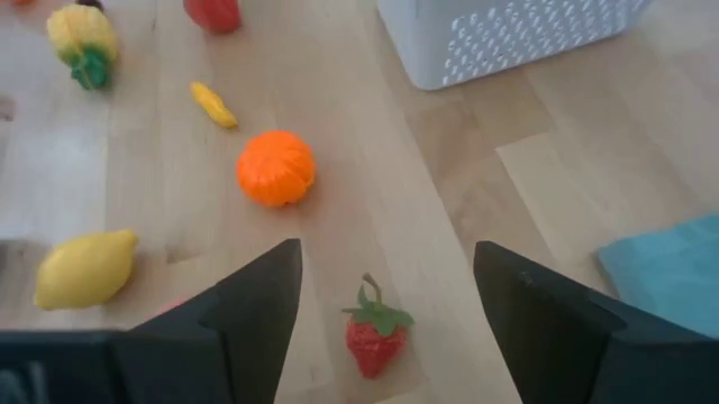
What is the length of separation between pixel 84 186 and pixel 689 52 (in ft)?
1.525

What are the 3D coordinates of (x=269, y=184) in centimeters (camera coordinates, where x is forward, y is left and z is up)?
(22.7, 5.5, 1.0)

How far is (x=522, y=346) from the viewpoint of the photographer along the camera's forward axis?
8.3 cm

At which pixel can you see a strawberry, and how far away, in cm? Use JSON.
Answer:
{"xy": [374, 334], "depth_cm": 18.4}

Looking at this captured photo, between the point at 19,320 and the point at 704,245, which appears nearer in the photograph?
the point at 704,245

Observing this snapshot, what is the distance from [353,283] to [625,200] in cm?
17.6

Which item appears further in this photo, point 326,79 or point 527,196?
point 326,79

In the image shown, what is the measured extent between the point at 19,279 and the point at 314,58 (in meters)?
0.277

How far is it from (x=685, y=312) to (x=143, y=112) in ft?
1.300

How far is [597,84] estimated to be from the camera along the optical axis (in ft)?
0.851

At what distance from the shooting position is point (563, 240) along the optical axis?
21.9 cm

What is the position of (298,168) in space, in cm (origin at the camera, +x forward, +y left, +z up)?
(23.1, 3.8, 2.0)

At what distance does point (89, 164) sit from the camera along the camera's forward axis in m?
0.296

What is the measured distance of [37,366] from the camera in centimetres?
3.5

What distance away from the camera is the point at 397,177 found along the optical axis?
0.830 feet

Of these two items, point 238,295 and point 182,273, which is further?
point 182,273

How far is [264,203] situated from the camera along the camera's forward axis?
23.5cm

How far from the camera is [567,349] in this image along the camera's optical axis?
0.068 meters
